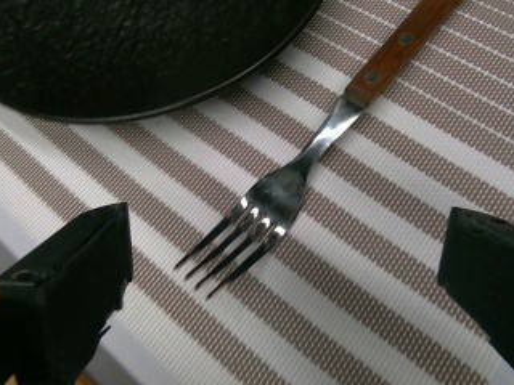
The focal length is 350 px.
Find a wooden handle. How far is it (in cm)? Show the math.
Position in the image: (420, 20)
Edge pixels: (390, 37), (413, 57)
Span in the image = √((413 − 390)² + (57 − 37)²) = 30 px
Actual span ≈ 1.4 cm
Distance from the camera = focal length × actual span / span in the image = 350 × 1.4 / 30 = 16.3 cm
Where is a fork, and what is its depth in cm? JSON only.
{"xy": [256, 223], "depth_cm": 15.1}
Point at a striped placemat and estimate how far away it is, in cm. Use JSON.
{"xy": [471, 140], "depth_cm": 15.4}
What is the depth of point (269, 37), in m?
0.155
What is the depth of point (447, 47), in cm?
17.0
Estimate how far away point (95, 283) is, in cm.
7.2
